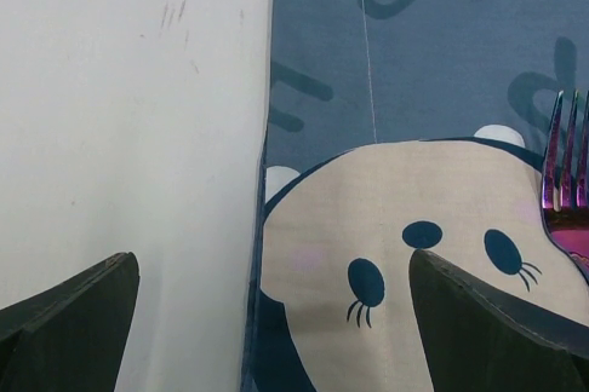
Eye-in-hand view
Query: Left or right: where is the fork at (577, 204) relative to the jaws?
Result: Measured against the claw, the fork at (577, 204) lies right.
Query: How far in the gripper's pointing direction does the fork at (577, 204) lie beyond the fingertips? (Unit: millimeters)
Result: Along the gripper's pointing direction, the fork at (577, 204) lies ahead of the fingertips by 45 millimeters.
